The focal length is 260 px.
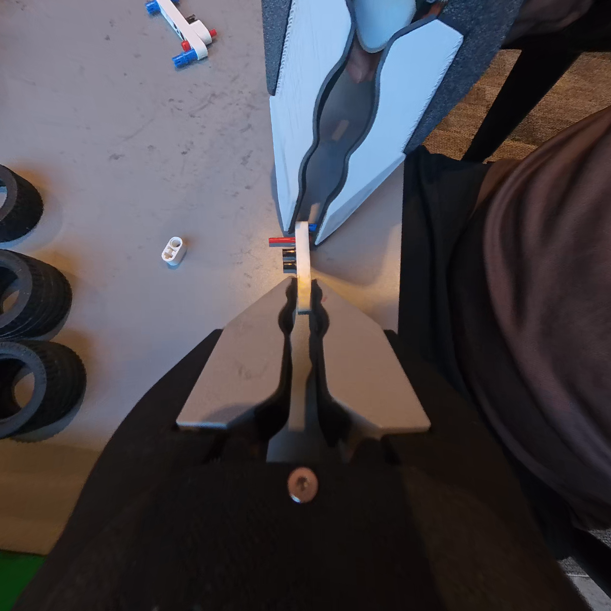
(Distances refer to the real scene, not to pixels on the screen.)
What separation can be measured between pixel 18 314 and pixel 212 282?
3.39 inches

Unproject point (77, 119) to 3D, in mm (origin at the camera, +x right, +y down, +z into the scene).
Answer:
(-145, -118, 163)

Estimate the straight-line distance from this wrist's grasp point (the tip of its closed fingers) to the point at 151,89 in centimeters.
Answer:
16.6

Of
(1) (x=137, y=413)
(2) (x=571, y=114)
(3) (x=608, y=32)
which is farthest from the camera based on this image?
(2) (x=571, y=114)

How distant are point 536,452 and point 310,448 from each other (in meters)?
0.197

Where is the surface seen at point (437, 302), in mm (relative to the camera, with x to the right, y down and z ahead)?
(129, -3, 252)

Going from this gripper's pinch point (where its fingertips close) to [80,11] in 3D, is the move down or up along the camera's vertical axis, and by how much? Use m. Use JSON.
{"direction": "up", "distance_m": 0.189}

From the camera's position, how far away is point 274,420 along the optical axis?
7.2 cm

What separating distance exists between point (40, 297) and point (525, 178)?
34.8 centimetres

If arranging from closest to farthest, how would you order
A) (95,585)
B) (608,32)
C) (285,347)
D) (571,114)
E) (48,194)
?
(95,585) < (285,347) < (48,194) < (608,32) < (571,114)

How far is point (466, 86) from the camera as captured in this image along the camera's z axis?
0.102 meters

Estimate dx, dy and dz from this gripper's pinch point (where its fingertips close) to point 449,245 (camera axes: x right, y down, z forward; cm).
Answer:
(14.6, -4.6, 10.6)

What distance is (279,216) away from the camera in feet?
0.532

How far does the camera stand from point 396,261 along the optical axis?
162 millimetres

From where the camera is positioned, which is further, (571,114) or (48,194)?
(571,114)

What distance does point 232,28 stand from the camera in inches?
7.29

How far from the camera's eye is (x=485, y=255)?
0.212 metres

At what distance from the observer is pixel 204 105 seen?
0.172 metres

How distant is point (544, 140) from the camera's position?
3.411 ft

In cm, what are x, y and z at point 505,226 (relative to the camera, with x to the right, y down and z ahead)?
(16.3, -6.5, 20.9)

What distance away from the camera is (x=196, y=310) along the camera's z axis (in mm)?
148

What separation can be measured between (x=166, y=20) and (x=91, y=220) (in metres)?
0.158

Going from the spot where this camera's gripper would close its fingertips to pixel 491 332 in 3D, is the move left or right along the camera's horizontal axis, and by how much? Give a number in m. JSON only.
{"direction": "right", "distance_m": 0.151}

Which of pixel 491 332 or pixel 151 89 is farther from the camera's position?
pixel 491 332

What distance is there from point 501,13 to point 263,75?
145mm

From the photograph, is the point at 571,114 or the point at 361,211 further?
the point at 571,114

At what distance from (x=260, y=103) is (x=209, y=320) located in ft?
0.497
